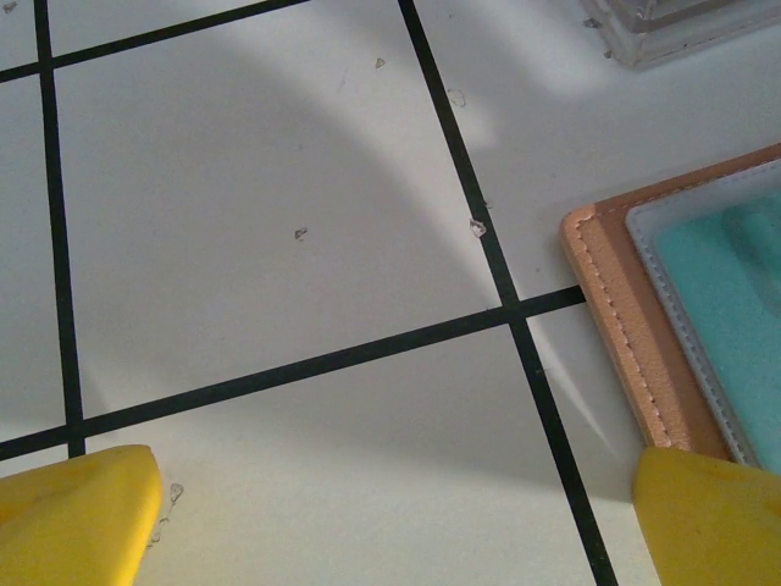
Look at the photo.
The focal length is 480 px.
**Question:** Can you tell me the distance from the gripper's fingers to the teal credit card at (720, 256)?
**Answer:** Approx. 0.080 meters.

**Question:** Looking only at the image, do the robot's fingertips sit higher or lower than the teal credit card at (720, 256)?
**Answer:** Lower.

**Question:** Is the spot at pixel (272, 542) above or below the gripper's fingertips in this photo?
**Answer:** Below.

